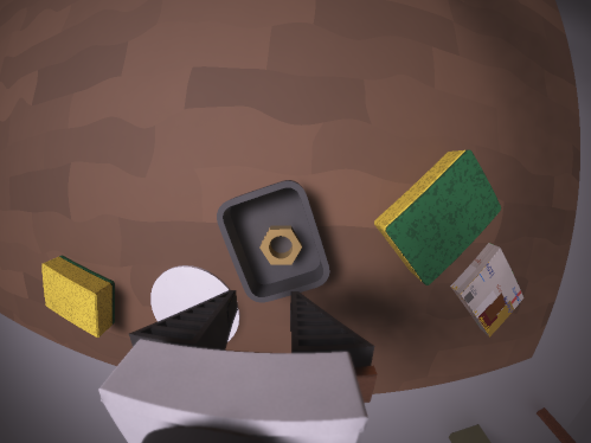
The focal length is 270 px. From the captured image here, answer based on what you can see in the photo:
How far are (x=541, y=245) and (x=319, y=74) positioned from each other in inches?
14.57

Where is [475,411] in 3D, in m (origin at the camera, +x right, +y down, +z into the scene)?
(1.201, 1.266, 1.158)

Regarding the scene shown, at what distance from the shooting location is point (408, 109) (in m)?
0.228

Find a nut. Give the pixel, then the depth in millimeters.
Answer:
(278,256), 238 millimeters

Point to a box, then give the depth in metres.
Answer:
(488,289), 0.241 metres

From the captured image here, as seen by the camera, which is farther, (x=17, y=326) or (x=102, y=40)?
(x=17, y=326)

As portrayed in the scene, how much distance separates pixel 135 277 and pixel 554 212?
555 mm

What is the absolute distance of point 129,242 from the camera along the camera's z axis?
0.247m

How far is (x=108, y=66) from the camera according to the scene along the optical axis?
0.689 feet

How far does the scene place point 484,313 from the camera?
0.247 m

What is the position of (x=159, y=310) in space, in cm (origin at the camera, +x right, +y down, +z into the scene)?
(-15.1, 10.0, 25.8)

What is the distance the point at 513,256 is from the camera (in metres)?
0.260

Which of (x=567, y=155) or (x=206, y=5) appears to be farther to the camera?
(x=567, y=155)

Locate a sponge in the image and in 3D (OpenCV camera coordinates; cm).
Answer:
(439, 214), at (12.6, -0.5, 20.9)

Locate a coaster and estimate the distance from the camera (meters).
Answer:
(186, 291), 0.254 meters

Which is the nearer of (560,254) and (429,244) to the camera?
(429,244)

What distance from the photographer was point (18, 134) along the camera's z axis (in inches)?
8.48

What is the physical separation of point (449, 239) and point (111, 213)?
0.341 meters

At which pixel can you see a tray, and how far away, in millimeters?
(251, 231), 244 millimeters

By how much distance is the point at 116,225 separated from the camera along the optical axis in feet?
0.799

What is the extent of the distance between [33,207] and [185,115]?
0.869 ft

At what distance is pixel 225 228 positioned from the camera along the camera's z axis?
0.705 ft
